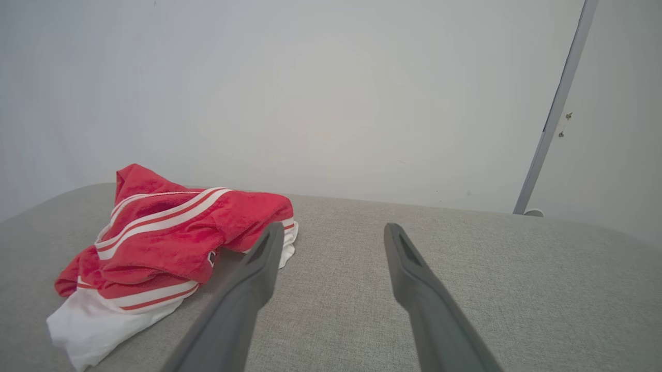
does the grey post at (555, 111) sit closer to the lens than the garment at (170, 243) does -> No
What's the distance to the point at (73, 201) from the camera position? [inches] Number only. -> 17.6
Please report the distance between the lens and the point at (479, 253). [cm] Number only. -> 29.5
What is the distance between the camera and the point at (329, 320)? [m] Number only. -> 0.222
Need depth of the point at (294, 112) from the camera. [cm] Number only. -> 52.5
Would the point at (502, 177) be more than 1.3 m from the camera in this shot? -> No
